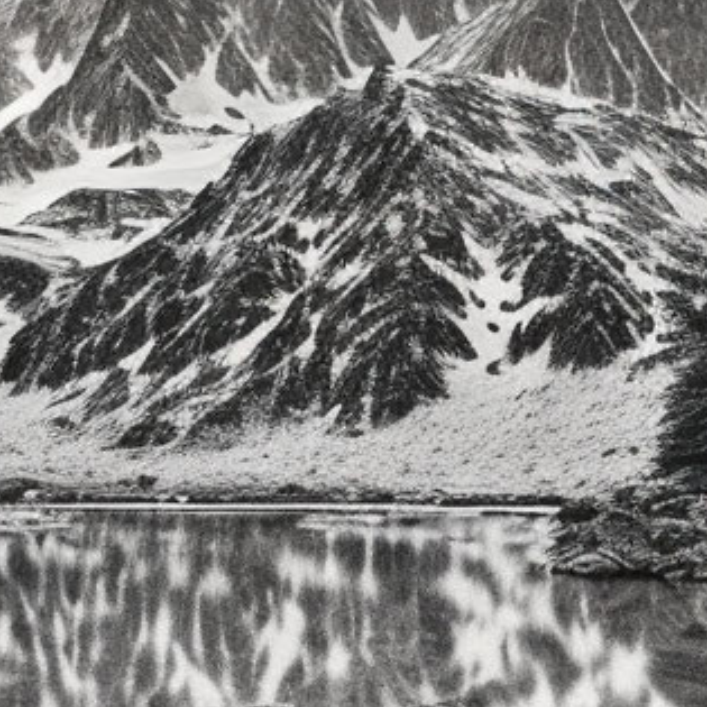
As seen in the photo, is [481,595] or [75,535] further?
[75,535]

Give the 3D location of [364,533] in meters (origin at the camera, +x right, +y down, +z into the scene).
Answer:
(0.45, 8.37, 56.95)

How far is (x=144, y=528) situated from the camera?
59.5 meters

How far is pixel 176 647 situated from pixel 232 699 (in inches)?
205

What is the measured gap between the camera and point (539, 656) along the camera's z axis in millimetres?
25538

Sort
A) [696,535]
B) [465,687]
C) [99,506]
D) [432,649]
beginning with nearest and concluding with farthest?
[465,687] → [432,649] → [696,535] → [99,506]

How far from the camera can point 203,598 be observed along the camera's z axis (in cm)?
3346

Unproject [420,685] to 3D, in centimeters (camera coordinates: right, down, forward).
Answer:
(117, 592, 2193)

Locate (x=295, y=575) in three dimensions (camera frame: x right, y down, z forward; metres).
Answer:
(-1.91, 7.14, 39.16)

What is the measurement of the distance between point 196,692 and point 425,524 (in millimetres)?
42633

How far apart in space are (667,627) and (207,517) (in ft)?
136

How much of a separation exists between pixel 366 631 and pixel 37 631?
298 inches

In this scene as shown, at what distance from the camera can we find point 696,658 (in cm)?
2575

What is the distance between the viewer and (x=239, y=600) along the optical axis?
108 feet

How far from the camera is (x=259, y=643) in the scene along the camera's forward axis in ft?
85.7

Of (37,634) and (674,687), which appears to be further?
(37,634)

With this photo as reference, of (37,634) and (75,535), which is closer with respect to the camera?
(37,634)

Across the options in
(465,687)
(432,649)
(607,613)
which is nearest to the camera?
(465,687)

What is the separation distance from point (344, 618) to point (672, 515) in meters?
26.1

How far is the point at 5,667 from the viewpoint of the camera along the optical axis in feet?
76.4

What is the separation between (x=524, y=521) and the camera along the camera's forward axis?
64210 mm

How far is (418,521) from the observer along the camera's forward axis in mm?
64666

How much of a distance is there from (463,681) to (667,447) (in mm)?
42588
